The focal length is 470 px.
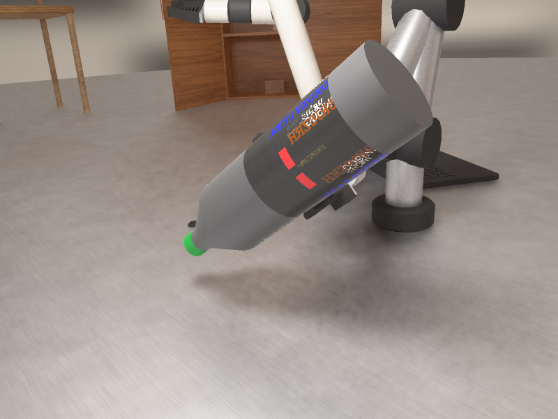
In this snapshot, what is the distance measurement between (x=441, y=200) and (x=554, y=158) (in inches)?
16.97

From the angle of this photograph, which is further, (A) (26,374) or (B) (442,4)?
(B) (442,4)

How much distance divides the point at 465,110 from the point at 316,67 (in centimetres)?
114.8

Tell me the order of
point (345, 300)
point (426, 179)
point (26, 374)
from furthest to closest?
point (426, 179) > point (345, 300) > point (26, 374)

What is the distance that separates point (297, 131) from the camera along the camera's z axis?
0.402 meters

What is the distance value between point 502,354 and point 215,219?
30.5cm

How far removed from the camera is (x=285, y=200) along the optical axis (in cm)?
43.5

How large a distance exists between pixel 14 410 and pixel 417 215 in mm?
555

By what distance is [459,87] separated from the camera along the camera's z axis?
2487mm

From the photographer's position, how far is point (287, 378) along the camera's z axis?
1.380ft

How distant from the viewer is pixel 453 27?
0.668 meters

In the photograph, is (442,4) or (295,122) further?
(442,4)

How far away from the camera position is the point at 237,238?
48.2 centimetres

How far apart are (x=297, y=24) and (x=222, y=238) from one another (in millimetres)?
477

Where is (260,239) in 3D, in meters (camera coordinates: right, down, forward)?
(-0.020, 0.032, 0.492)

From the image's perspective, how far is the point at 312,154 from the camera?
1.305 feet

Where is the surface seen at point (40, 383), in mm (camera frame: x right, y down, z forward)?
(-220, 160, 428)

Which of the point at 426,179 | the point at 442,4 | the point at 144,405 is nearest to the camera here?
the point at 144,405

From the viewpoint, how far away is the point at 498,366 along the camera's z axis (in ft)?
1.388

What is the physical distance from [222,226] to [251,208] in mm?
45

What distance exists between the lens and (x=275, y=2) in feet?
2.592

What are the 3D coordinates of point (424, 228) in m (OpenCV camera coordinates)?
(0.223, 0.029, 0.715)
